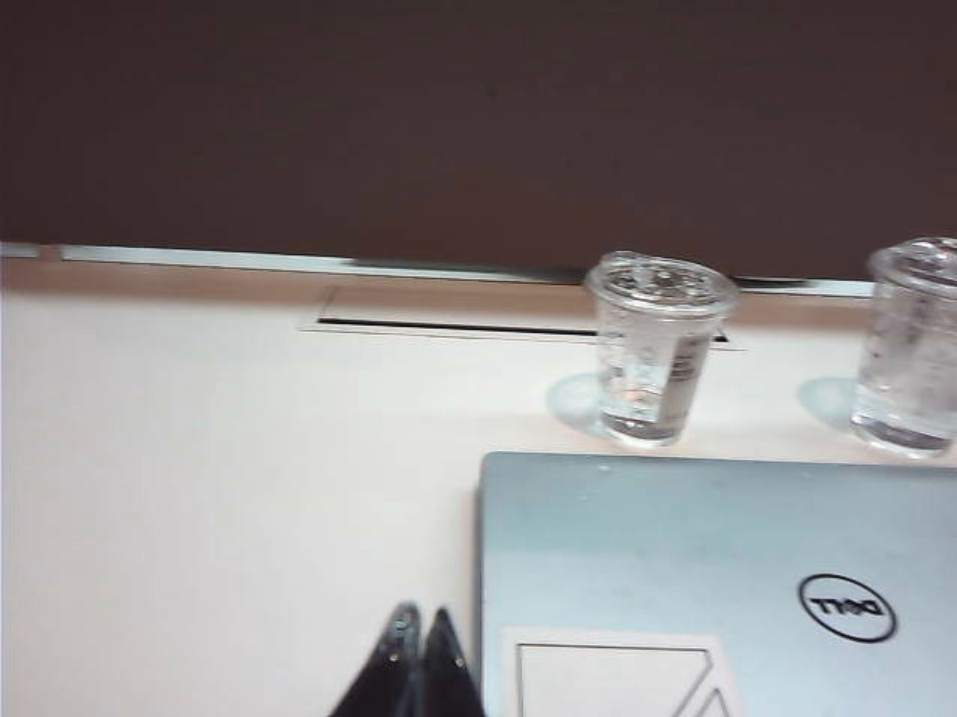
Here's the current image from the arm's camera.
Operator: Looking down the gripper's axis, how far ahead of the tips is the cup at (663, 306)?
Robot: About 30.2 cm.
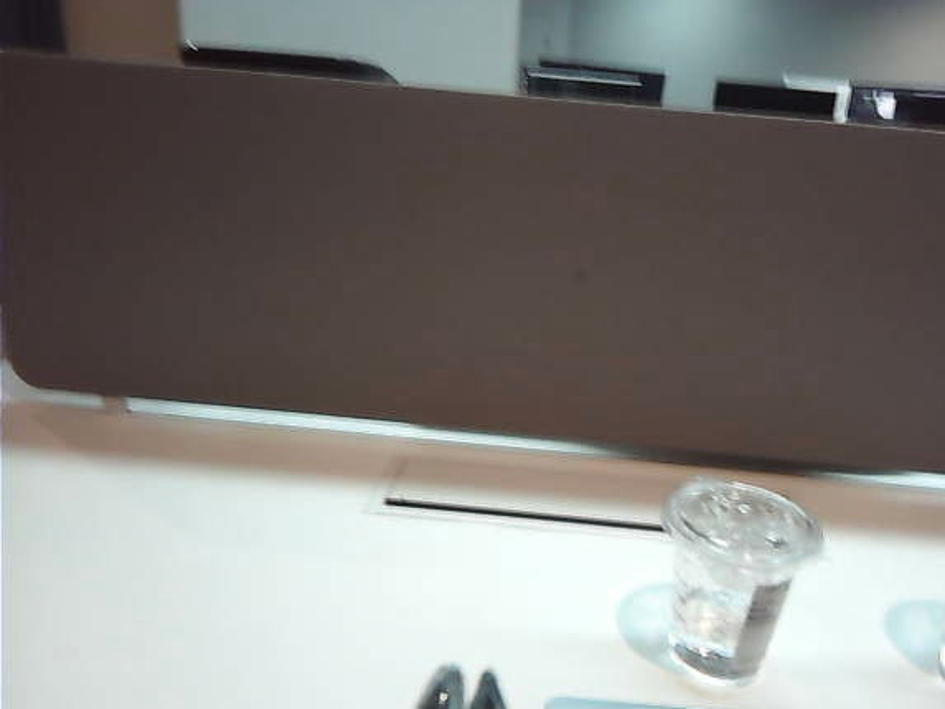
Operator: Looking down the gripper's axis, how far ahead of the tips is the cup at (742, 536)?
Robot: About 28.6 cm.
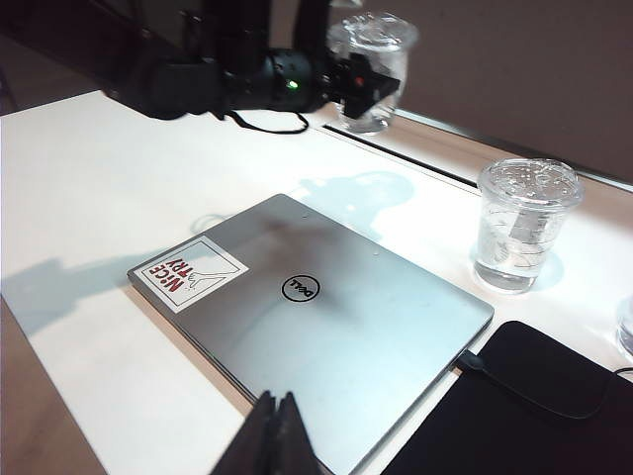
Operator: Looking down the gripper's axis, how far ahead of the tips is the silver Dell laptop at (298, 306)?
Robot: About 28.4 cm.
